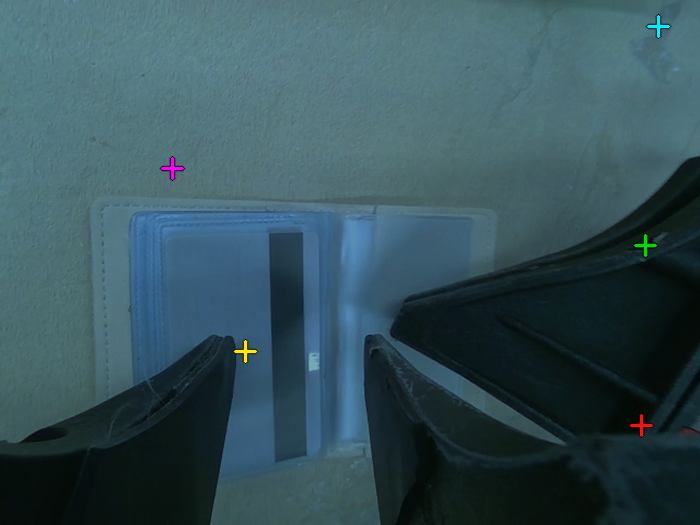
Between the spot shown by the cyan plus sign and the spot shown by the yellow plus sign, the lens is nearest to the spot shown by the yellow plus sign.
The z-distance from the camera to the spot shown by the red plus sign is 139 mm.
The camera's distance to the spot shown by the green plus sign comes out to 139 mm.
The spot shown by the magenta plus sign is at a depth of 158 mm.
